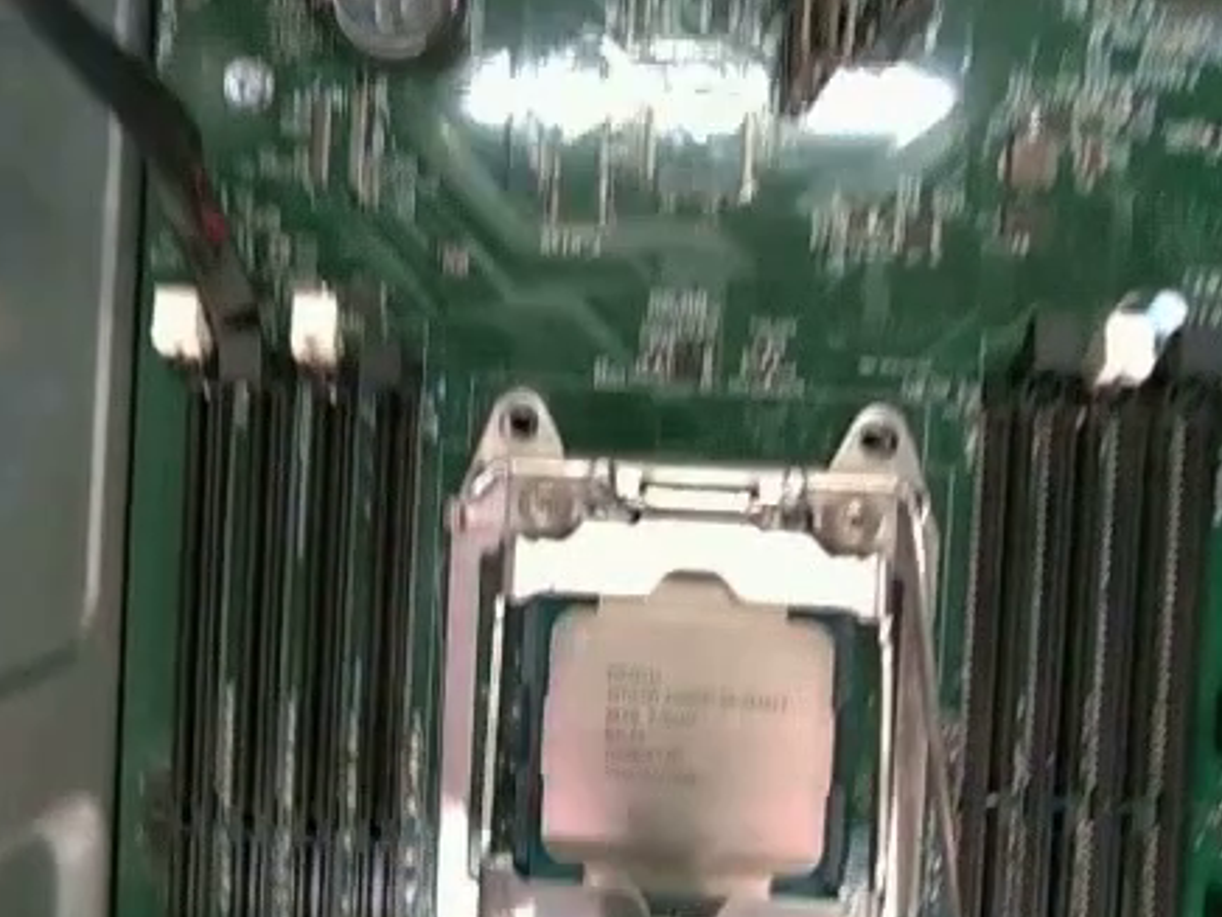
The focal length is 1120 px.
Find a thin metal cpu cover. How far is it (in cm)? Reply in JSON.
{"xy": [674, 635], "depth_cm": 16.7}
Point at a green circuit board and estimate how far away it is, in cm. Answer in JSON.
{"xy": [575, 208], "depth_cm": 17.5}
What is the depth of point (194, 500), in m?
0.18
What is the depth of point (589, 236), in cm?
17.5
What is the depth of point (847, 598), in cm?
16.7
